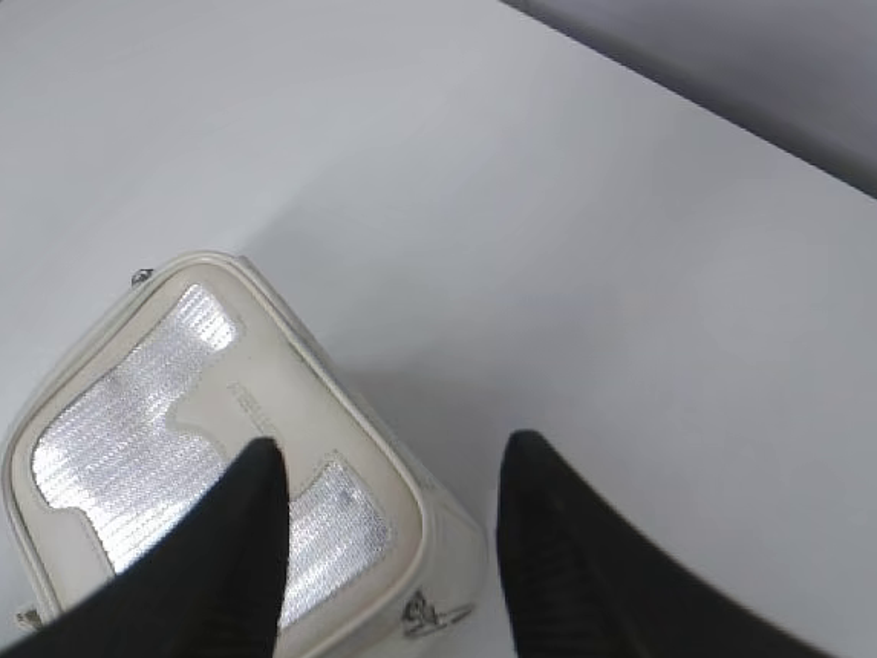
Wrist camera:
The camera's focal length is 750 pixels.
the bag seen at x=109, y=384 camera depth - 12.5 inches
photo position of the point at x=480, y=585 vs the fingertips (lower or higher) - Lower
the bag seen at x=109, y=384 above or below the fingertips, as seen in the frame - Above
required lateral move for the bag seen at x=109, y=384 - Left
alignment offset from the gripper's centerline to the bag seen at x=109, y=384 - Left: 4.6 inches and down: 2.9 inches
